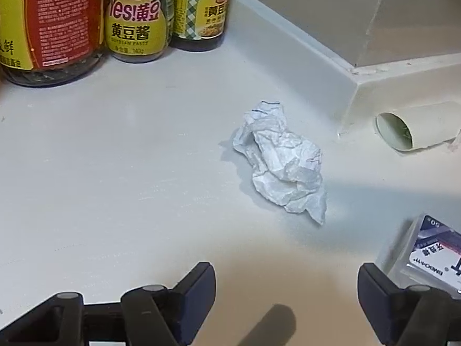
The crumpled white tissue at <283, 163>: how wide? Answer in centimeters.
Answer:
Around 5.0cm, I'd say.
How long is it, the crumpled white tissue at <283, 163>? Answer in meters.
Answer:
0.085m or so.
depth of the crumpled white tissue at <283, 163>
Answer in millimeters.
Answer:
Close to 257mm.
